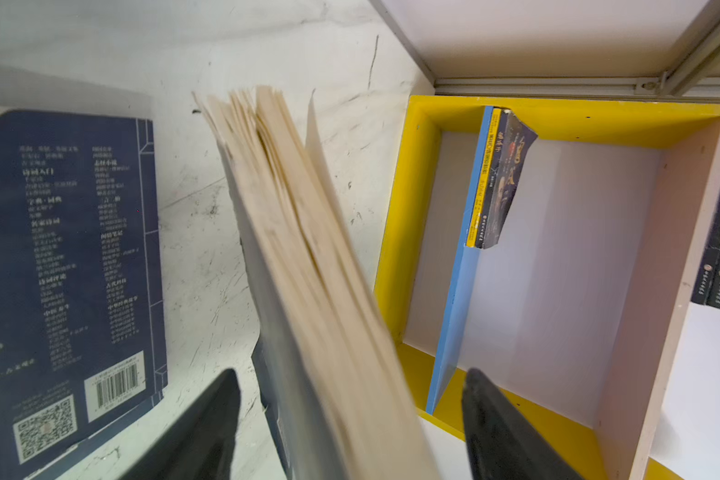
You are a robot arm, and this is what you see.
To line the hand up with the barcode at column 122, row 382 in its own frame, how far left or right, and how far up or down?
15.4cm left / 10.1cm down
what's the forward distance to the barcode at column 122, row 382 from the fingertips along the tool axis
7.8cm
